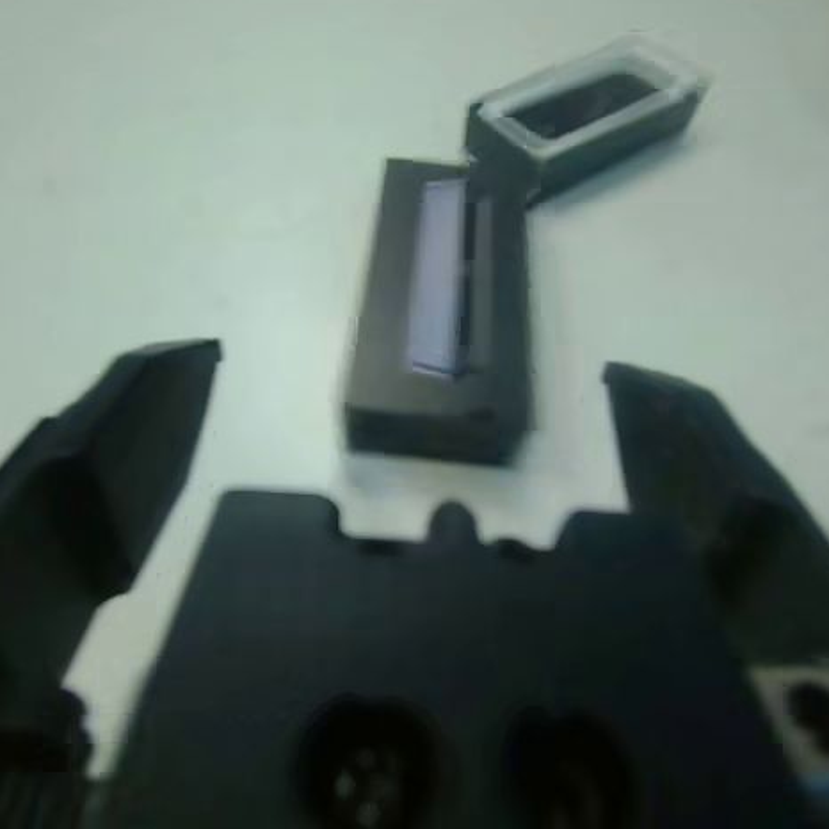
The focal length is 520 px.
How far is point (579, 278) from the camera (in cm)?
19.5
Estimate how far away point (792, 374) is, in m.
0.176
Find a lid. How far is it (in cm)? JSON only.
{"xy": [443, 315], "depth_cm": 15.7}
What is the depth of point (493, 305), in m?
0.160
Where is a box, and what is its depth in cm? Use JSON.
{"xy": [587, 112], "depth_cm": 22.2}
